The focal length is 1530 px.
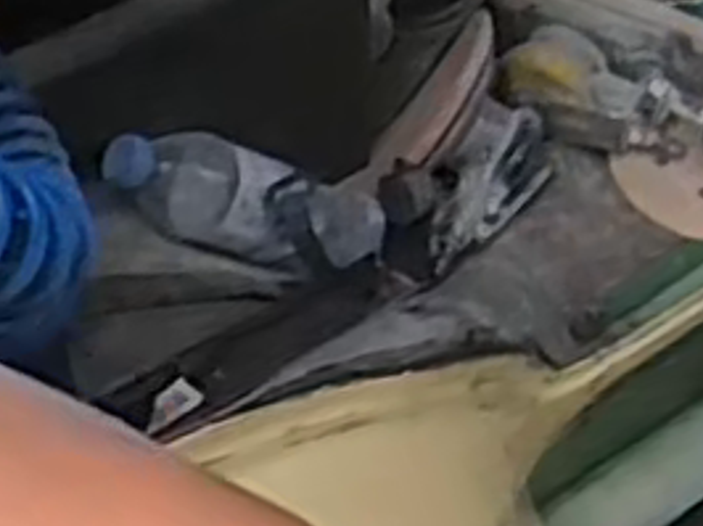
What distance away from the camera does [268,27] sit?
0.896 meters

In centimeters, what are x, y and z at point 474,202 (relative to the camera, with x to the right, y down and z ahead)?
(8.0, -3.9, 99.2)

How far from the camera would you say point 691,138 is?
1014mm

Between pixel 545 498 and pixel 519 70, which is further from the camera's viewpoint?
pixel 545 498

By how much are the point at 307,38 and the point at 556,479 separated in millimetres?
496

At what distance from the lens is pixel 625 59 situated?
1.035 meters

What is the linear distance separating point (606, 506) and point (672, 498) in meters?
0.078

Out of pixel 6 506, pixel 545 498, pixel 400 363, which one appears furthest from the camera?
pixel 545 498

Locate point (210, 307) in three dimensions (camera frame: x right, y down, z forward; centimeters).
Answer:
(-7.8, 2.4, 85.9)

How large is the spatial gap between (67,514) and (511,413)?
0.654 m

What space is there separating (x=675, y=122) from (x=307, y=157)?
0.817ft

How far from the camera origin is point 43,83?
0.819m

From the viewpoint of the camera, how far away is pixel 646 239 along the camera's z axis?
1.019 metres

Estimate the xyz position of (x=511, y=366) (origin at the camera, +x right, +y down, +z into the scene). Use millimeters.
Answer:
(93, 60, 889)

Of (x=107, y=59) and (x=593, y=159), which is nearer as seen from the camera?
(x=107, y=59)

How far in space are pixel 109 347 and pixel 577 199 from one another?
383 mm

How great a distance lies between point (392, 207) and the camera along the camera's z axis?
88.8cm

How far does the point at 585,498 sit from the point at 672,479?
0.104 metres

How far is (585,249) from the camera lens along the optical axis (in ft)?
3.414

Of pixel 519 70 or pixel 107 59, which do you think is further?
pixel 519 70

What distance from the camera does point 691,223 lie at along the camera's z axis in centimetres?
102.9

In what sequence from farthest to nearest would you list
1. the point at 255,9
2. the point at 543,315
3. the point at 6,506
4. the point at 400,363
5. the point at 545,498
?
the point at 545,498, the point at 543,315, the point at 255,9, the point at 400,363, the point at 6,506

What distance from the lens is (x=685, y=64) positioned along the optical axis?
1035 mm
